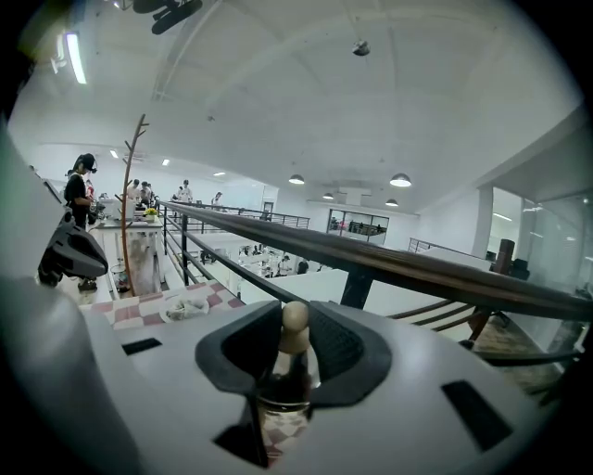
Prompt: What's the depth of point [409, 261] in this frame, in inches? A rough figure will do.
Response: 10 in

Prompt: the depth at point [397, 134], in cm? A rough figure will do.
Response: 251 cm

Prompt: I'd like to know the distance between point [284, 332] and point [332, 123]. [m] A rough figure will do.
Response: 4.13 m

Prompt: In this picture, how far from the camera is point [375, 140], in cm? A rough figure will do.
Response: 300 cm

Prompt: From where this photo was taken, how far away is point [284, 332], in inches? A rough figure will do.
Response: 4 in

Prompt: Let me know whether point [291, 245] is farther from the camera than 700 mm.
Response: no

